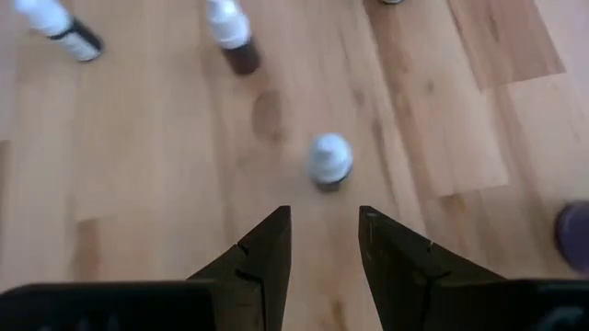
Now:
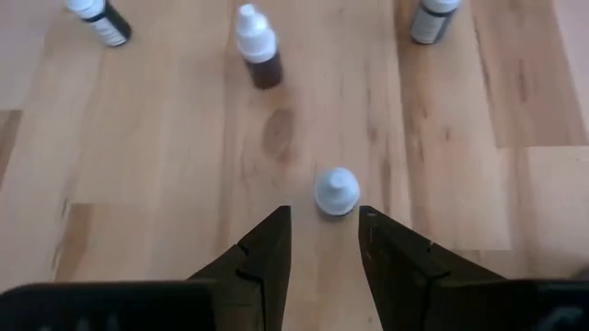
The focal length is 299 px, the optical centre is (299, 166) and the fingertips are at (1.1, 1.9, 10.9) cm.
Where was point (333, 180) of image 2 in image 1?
[322, 144]
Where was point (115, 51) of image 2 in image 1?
[90, 65]
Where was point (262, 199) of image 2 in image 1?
[262, 181]
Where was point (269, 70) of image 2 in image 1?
[246, 54]
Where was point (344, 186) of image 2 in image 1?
[335, 148]
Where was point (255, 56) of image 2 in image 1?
[230, 41]
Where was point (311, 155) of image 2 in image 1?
[302, 131]
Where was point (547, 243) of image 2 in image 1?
[542, 176]
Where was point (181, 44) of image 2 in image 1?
[155, 46]
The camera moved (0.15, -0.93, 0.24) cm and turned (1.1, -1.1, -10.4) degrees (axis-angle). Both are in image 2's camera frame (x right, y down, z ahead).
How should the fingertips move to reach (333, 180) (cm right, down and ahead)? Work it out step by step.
Same point in image 1: (322, 144)
Lens distortion: small
Without the rotation = (322, 144) rotated by (-1.1, 1.1, 10.4) degrees = (331, 155)
Shift in y = 155 - 180 = -25 px
Pixels from centre = 155 - 166 = -11 px
Depth = (focal length * move down - pixels from centre * move ahead) / shift = (299 * (-0.93) - (-11) * 0.24) / (-25) = (-278.07 - (-2.64)) / (-25) = -275.43 / (-25) = 11.0 cm
Right of the camera = (x - centre x) * depth / focal length = (333 - 299) * 11.0 / 299 = 1.3 cm
Down from the camera = (y - centre y) * depth / focal length = (180 - 166) * 11.0 / 299 = 0.5 cm
Offset = (right, down, depth) - fingertips = (1.3, 0.5, 11.0) - (1.1, 1.9, 10.9) = (0.2, -1.4, 0.1) cm
Between the fingers? maybe
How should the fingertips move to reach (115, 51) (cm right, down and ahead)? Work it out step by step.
Same point in image 1: (90, 65)
Lens distortion: small
Without the rotation = (90, 65) rotated by (-1.1, 1.1, 10.4) degrees = (120, 38)
Shift in y = 38 - 51 = -13 px
Pixels from centre = 38 - 166 = -128 px
Depth = (focal length * move down - pixels from centre * move ahead) / shift = (299 * (-0.93) - (-128) * 0.24) / (-13) = (-278.07 - (-30.72)) / (-13) = -247.35 / (-13) = 19.0 cm
Right of the camera = (x - centre x) * depth / focal length = (115 - 299) * 19.0 / 299 = -11.7 cm
Down from the camera = (y - centre y) * depth / focal length = (51 - 166) * 19.0 / 299 = -7.3 cm
Offset = (right, down, depth) - fingertips = (-11.7, -7.3, 19.0) - (1.1, 1.9, 10.9) = (-12.8, -9.2, 8.1) cm
Between the fingers? no
